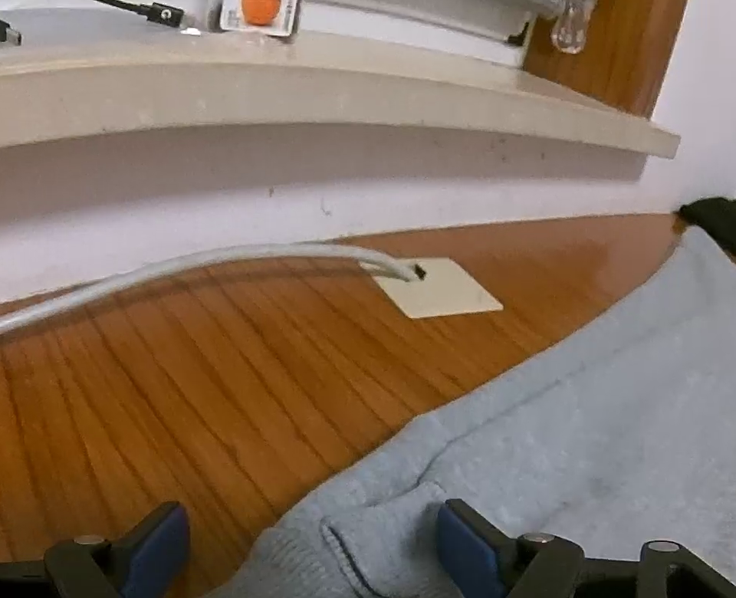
A straight line from the pale plate near column 445, row 299 to the sill near column 149, row 96 would be 187 millimeters long.
Between the light blue-grey garment near column 648, row 433 and the wooden table near column 57, row 433, the one that lies farther from the camera is the light blue-grey garment.
A straight line from the wooden table near column 57, row 433 to the light blue-grey garment near column 648, row 433 would be 232 millimeters long.
Looking through the camera, the pale plate near column 445, row 299 is about 313 millimeters away.
Looking through the camera, the sill near column 149, row 96 is about 185 millimeters away.
The depth offset of the spot at pixel column 88, row 144 relative to the spot at pixel column 398, row 567 is 89 millimeters.
The spot at pixel column 368, row 527 is at a depth of 137 millimeters.
Looking through the camera, the spot at pixel column 11, row 443 is about 160 millimeters away.
